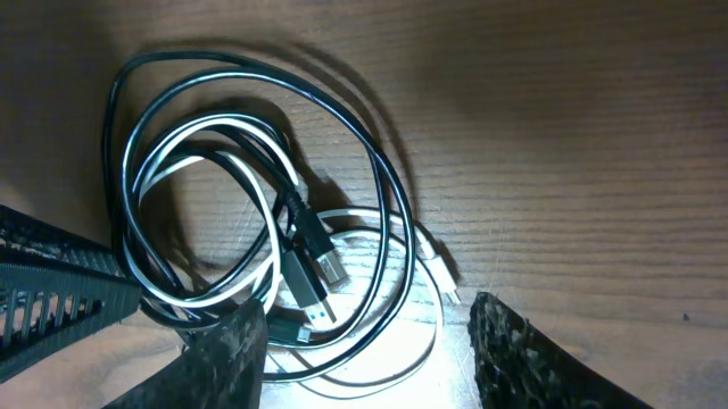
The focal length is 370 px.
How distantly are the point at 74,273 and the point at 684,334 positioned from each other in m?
0.259

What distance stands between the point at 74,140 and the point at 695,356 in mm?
318

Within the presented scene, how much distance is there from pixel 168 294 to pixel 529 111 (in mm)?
189

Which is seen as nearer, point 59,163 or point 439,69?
point 439,69

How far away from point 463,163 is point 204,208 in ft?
0.422

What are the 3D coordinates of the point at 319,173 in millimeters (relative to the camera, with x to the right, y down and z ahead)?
(-20, -14, 175)

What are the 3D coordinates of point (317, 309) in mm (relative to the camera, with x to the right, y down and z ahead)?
(-21, 51, 177)

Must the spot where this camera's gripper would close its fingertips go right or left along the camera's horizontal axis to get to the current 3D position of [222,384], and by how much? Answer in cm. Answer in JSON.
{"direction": "left", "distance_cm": 2.4}

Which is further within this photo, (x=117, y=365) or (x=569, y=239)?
(x=117, y=365)

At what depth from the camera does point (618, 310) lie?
0.167m

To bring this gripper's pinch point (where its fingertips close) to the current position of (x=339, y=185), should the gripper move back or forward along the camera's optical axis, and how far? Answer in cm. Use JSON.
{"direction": "forward", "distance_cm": 8.0}

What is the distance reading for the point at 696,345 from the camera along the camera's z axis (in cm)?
16.5

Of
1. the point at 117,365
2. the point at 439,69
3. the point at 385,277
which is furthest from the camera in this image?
the point at 117,365

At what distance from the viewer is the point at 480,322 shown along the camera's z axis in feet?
0.291

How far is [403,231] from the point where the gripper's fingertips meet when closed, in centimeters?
8.4

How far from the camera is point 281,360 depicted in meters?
0.196

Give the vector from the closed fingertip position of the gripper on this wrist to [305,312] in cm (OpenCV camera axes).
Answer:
(-2.8, 2.1, 9.3)

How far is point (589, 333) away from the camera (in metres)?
0.171

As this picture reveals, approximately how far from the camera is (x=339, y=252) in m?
0.181

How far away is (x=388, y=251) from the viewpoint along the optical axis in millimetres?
170

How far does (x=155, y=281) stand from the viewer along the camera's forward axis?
18.6cm

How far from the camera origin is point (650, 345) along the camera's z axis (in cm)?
16.8

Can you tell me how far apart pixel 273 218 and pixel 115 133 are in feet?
0.311

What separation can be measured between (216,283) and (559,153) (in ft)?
0.559

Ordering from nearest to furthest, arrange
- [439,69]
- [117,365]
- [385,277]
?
1. [439,69]
2. [385,277]
3. [117,365]

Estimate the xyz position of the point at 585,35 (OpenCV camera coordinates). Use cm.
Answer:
(9.2, -6.8, 14.9)

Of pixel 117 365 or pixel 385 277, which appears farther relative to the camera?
pixel 117 365
